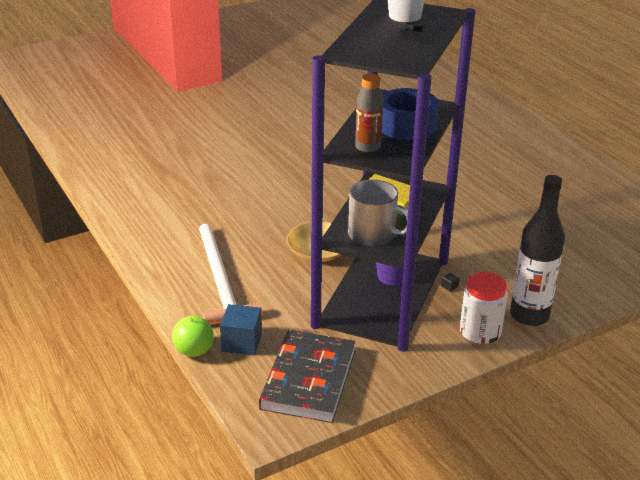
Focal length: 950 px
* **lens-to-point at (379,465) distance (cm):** 252
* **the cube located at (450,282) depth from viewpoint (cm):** 187
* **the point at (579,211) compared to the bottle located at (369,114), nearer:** bottle located at (369,114)
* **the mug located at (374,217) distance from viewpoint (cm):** 165
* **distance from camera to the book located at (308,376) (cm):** 165
